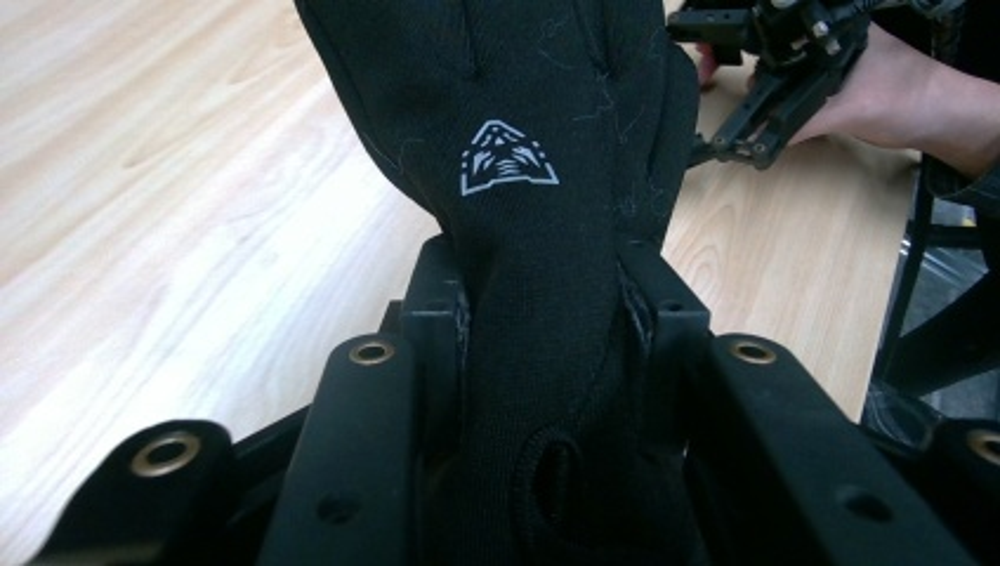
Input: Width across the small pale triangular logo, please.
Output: ~0.6 inches
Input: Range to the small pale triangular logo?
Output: ~3.8 inches
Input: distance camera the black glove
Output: ~3.9 inches
